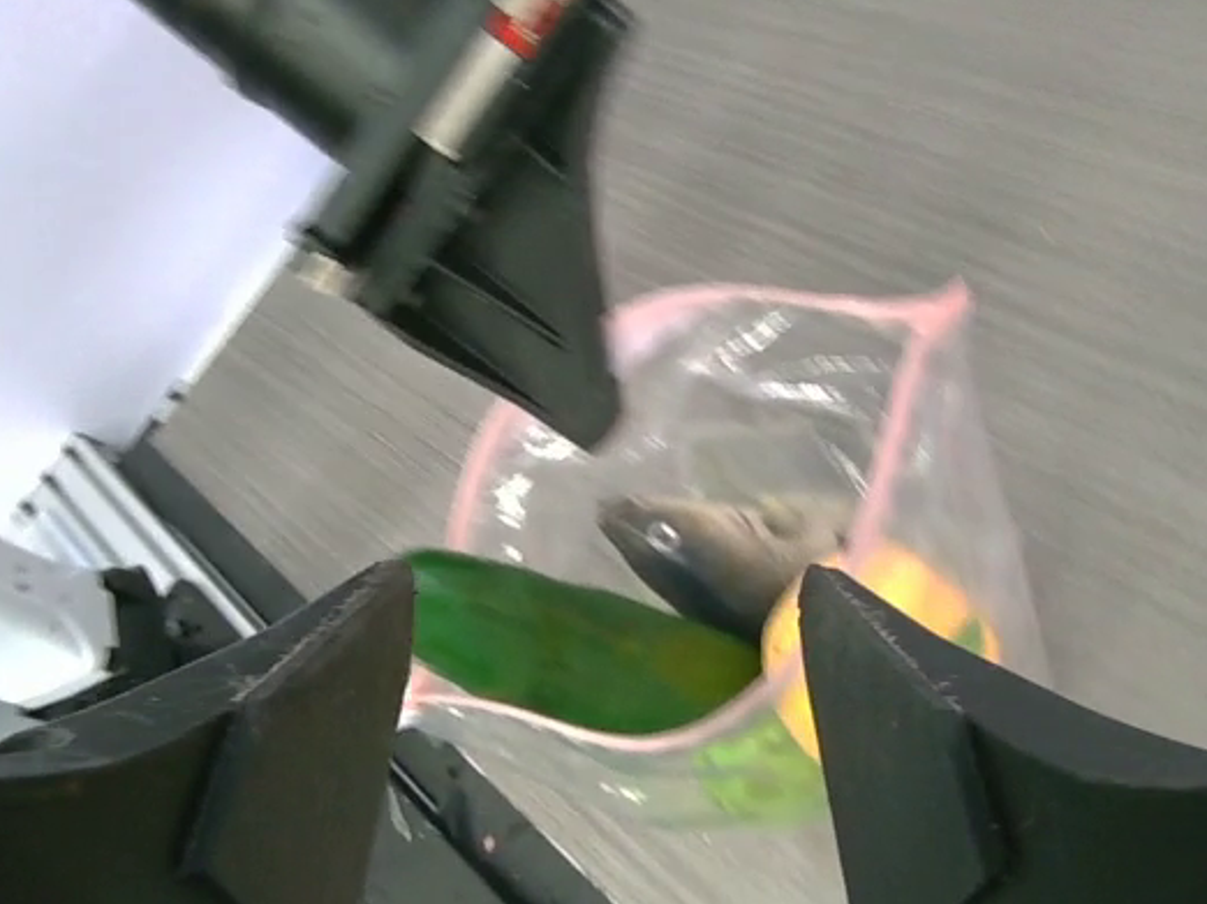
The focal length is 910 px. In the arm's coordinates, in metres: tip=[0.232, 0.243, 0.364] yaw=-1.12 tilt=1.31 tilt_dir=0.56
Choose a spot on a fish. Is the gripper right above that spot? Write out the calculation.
Fish: pixel (720, 560)
Going straight down, the gripper lands at: (884, 779)
Gap right in the image ~ -0.029 m
Gap up in the image ~ 0.063 m
Image right, in the arm's axes = (cos(yaw), sin(yaw)) = (cos(-1.12), sin(-1.12)) = (0.436, -0.900)
Image up, in the arm's axes = (-sin(yaw), cos(yaw)) = (0.900, 0.436)
Move = gap right * image right + gap up * image up = -0.029 * (0.436, -0.900) + 0.063 * (0.900, 0.436) = (0.044, 0.054) m
Target = tip + move = (0.232, 0.243) + (0.044, 0.054) = (0.276, 0.297) m
Length of the move = sqrt(0.044**2 + 0.054**2) = 0.070 m
Lined up (within 0.02 m)? 0.070 >= 0.02, so no
